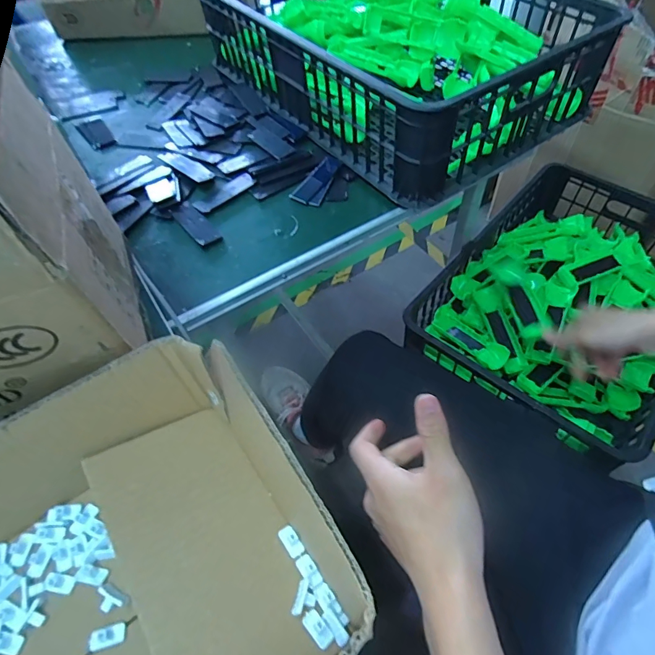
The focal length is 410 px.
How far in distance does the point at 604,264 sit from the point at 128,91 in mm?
946

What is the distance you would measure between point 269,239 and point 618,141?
1.094 meters

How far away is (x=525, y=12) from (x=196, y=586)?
2.942ft

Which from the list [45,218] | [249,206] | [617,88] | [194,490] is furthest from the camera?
[617,88]

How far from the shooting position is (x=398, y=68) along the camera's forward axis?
27.43 inches

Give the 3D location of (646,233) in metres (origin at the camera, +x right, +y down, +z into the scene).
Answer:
(0.727, -0.214, 0.881)

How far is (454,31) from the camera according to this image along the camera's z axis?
0.643 meters

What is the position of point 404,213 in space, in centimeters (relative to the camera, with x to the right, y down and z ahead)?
(10.5, -15.2, 54.3)

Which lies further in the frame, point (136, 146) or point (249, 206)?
point (136, 146)

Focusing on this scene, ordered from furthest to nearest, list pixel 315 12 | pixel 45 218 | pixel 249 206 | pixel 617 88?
1. pixel 617 88
2. pixel 315 12
3. pixel 249 206
4. pixel 45 218

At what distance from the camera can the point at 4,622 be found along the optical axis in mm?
277

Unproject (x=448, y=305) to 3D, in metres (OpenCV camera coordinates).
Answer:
(0.253, -0.045, 0.832)

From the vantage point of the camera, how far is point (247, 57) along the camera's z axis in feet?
2.313

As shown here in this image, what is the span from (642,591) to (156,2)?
1.202 m

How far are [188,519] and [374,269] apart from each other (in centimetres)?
130.6

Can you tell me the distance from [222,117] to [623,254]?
77.4cm

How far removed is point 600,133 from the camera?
1069mm

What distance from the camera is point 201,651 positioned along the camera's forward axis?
23.6 cm

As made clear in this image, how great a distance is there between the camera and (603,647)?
31.0 cm

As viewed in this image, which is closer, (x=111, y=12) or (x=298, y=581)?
(x=298, y=581)

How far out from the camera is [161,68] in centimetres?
84.9

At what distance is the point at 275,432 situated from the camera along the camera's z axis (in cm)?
25.2
